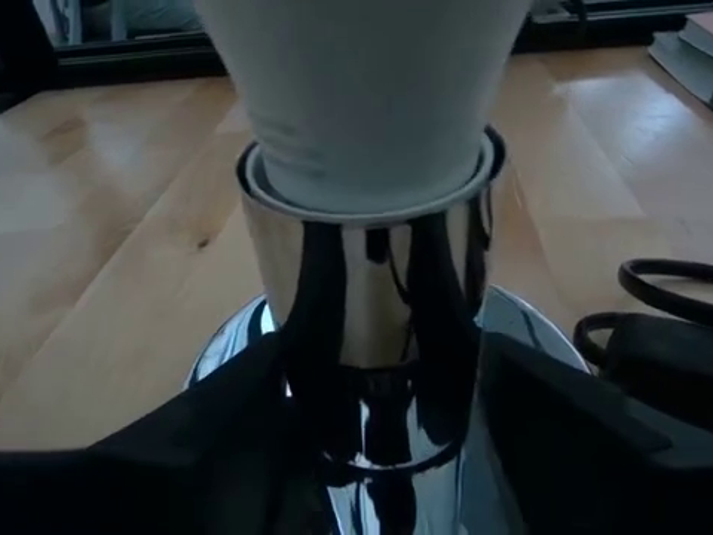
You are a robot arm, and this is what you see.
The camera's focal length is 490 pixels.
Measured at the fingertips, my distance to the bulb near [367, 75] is 6.5 centimetres.
